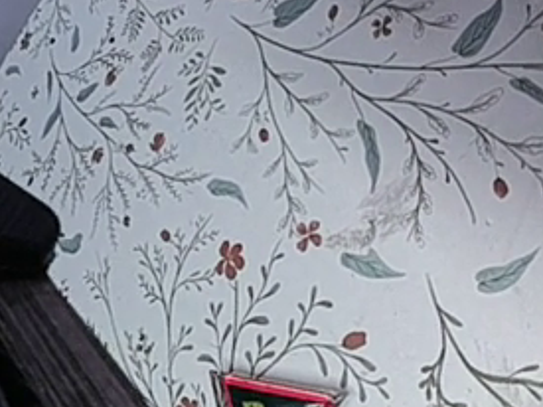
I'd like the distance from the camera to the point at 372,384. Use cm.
26.2 centimeters.
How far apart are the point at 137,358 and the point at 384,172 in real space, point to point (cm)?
16.4 centimeters.
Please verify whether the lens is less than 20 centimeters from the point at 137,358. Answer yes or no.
No.
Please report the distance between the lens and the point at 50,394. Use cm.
7.9 centimeters.
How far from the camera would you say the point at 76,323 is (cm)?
9.5 centimeters.
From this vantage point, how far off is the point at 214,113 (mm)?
365 millimeters.
